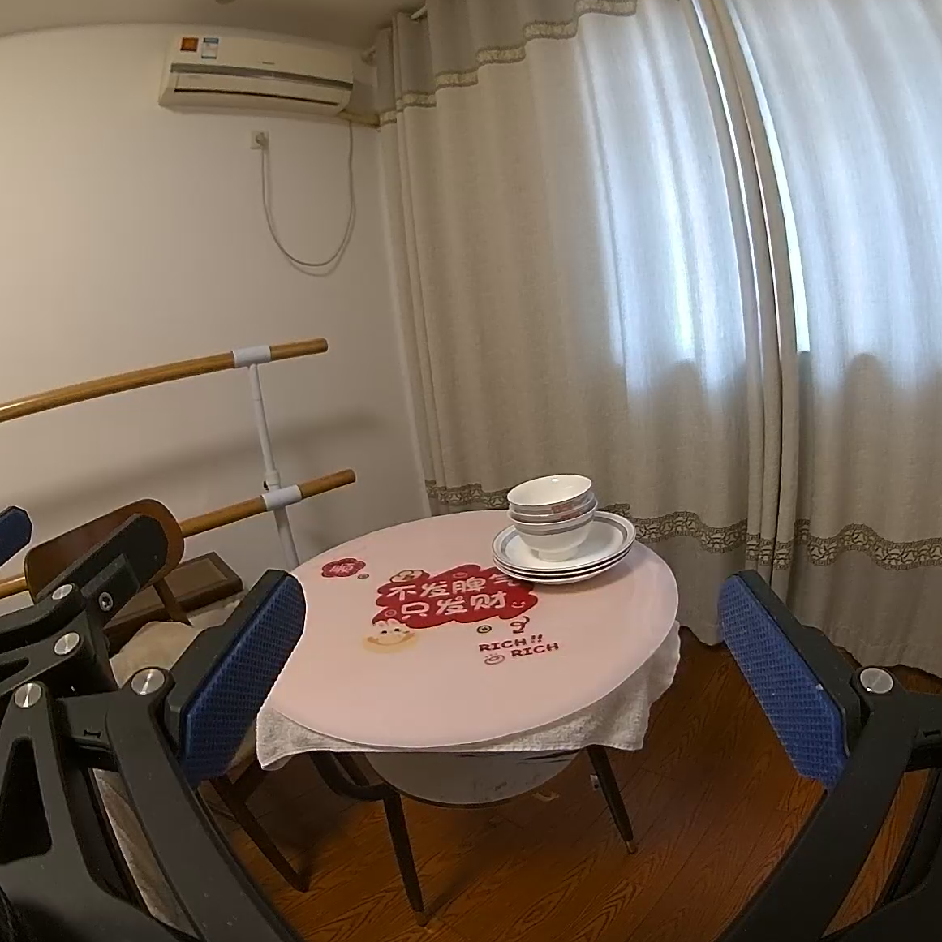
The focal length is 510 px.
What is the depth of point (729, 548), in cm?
132.6
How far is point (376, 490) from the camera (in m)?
2.233
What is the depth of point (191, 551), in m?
1.602
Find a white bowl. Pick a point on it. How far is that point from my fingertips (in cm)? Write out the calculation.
Where the fingertips would meet: at (511, 575), depth ≈ 12.9 cm
White bowl: at (552, 494), depth ≈ 69.0 cm
Forward = object depth - fingertip depth = 69.0 - 12.9 = 56.1 cm
Right of the fingertips ≈ 6.0 cm
Down from the fingertips ≈ 4.4 cm
Distance = √(forward² + right² + down²) = √(56.1² + 6.0² + 4.4²) = 56.6 cm
